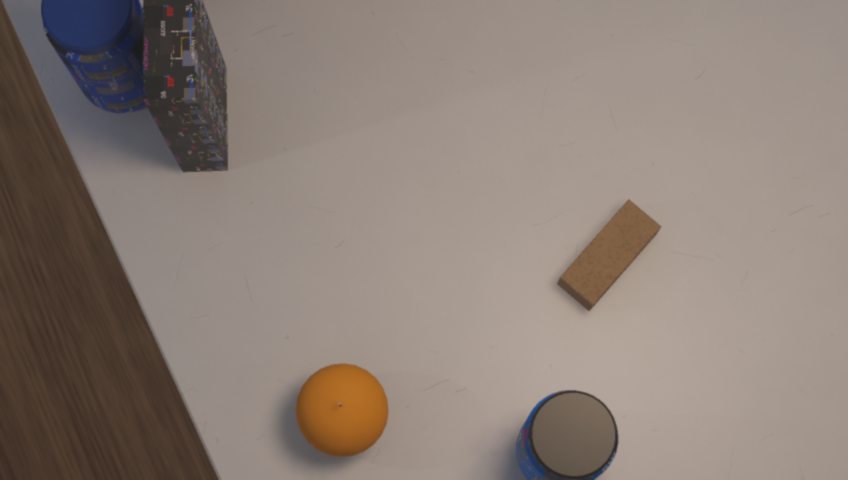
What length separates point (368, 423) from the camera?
3.975 ft

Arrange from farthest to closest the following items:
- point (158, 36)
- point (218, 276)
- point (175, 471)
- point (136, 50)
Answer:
point (175, 471)
point (218, 276)
point (136, 50)
point (158, 36)

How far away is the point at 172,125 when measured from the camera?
118.2 centimetres

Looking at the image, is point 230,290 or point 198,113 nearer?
point 198,113

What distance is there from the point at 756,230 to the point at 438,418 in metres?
0.288

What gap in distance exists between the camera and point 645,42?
1.333m

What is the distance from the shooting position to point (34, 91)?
2.001m

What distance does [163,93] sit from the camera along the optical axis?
1.123m

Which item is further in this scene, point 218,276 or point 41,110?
point 41,110

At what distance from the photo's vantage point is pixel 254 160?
131.1cm

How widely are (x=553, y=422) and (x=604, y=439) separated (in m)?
0.037

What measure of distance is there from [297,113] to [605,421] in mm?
362

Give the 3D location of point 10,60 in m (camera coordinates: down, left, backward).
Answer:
(-0.216, 0.498, -2.009)

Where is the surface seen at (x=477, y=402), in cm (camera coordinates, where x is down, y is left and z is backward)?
(12.4, -4.1, -127.1)

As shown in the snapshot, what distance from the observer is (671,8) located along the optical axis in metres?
1.339

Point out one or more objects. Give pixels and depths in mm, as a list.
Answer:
- jar (567, 438): 1142 mm

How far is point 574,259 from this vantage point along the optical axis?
1.295 meters

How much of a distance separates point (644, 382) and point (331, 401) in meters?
0.245
